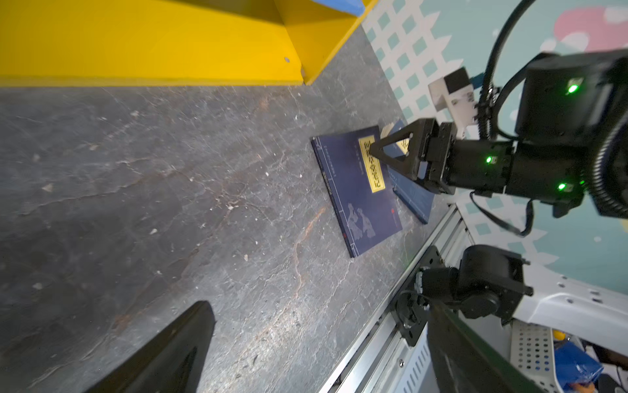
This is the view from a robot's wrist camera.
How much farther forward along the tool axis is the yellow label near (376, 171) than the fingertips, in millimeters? 316 millimeters.
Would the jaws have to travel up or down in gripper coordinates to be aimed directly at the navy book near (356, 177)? Down.
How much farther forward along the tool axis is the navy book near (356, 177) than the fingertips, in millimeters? 284 millimeters.
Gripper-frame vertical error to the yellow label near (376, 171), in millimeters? 66 millimeters down.
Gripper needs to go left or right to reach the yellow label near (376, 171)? Right.
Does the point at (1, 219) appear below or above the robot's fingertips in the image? Above.
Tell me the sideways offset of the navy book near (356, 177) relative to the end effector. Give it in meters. 0.071 meters to the right.
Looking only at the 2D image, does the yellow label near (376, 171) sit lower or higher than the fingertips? Higher.
